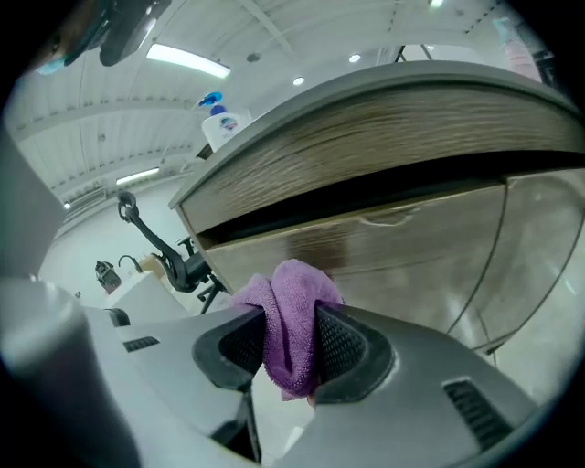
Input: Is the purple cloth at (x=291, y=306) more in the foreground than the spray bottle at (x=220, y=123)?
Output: yes
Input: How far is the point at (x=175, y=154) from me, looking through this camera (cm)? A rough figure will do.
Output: Relative to the camera, the point at (x=175, y=154) sits at a depth of 267 cm.
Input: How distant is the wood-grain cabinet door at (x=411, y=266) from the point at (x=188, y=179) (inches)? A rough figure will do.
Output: The estimated distance from the wood-grain cabinet door at (x=411, y=266) to the point at (x=188, y=179) is 10 in.
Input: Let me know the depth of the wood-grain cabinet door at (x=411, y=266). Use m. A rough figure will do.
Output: The estimated depth of the wood-grain cabinet door at (x=411, y=266) from the camera is 0.11 m.
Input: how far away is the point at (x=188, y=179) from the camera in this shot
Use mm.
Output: In camera coordinates, the point at (x=188, y=179) has a depth of 132 mm.
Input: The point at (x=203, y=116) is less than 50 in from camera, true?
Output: no
